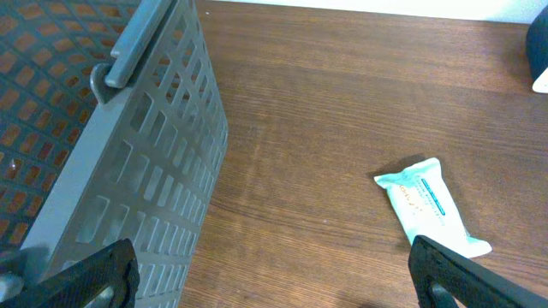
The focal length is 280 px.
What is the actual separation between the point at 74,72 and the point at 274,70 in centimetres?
30.3

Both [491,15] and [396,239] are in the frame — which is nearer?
[396,239]

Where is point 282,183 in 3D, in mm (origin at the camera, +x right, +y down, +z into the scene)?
(10, 42, 404)

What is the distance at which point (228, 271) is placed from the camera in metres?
0.364

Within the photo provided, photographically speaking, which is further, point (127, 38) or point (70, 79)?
point (70, 79)

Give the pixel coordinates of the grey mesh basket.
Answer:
(129, 172)

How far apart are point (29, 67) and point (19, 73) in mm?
14

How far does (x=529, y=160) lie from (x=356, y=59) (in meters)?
0.288

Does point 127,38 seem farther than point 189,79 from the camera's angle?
No

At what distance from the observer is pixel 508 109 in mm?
406

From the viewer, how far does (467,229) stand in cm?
34.8

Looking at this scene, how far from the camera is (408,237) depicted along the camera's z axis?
0.349 meters

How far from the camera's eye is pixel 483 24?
47.5cm

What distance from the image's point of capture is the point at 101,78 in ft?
0.464

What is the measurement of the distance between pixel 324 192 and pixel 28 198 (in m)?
0.395

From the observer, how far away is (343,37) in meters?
0.503

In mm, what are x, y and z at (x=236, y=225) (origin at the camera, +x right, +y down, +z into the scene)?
(-54, 98, 387)

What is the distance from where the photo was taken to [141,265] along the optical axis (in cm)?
22.6
